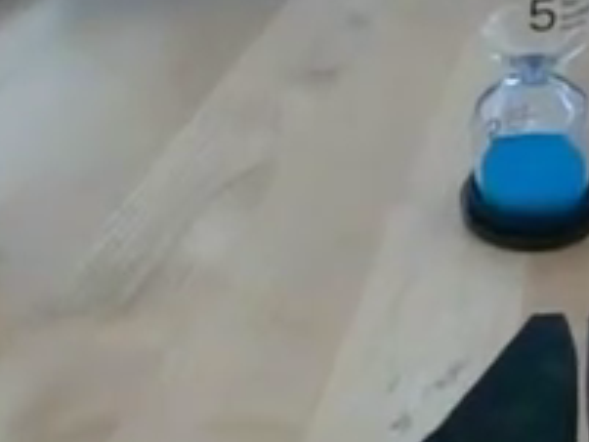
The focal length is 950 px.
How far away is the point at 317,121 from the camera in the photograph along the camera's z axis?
364 millimetres

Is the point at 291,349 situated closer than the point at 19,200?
Yes

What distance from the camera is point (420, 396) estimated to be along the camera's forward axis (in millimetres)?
241

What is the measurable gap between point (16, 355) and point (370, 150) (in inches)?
5.23

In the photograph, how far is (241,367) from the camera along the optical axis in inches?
10.34

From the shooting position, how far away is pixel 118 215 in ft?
1.09

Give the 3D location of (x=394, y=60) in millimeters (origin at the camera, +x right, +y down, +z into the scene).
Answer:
(42, -68, 396)

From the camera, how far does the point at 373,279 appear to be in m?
0.28

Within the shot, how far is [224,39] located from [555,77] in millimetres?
210

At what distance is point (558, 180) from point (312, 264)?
7.9cm

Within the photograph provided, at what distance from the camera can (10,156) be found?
377 millimetres

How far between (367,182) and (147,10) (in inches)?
7.86

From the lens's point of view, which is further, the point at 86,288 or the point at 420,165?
the point at 420,165

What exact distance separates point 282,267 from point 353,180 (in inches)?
1.94

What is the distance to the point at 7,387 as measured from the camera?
0.27 metres

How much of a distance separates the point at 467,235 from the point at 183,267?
0.287ft

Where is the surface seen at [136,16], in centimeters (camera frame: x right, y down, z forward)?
(-7.3, -9.8, 47.1)

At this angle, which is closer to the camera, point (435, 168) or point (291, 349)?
point (291, 349)

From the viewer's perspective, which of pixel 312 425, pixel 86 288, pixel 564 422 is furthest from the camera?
pixel 86 288

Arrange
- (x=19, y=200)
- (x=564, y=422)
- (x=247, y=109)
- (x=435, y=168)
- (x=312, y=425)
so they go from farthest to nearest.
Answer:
1. (x=247, y=109)
2. (x=19, y=200)
3. (x=435, y=168)
4. (x=312, y=425)
5. (x=564, y=422)

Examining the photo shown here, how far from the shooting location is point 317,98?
1.244 feet

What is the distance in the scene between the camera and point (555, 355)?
0.294 feet

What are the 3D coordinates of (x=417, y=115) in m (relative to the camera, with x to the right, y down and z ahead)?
(0.047, -0.040, 0.355)
